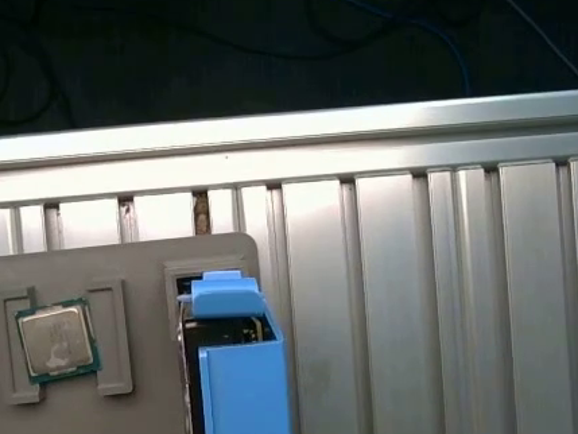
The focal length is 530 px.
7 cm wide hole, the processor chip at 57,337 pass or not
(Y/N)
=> Y.
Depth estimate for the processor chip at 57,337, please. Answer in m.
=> 0.265
